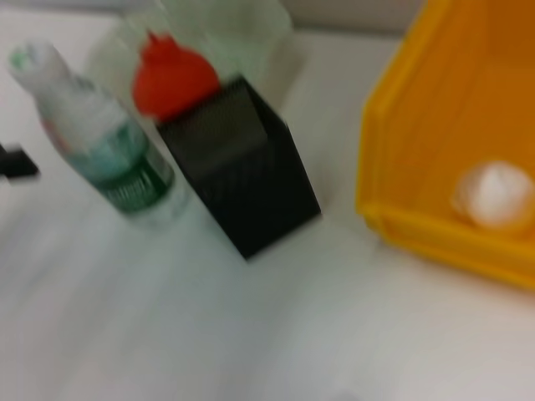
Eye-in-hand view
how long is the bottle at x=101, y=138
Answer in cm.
Roughly 14.8 centimeters at its longest.
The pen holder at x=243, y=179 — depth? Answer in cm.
I'd estimate 32.6 centimeters.
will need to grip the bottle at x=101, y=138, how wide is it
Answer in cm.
Probably around 5.4 centimeters.
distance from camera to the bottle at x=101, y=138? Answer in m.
0.356 meters from the camera.
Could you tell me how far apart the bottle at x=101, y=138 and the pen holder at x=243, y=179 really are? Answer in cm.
That's roughly 11.0 centimeters.
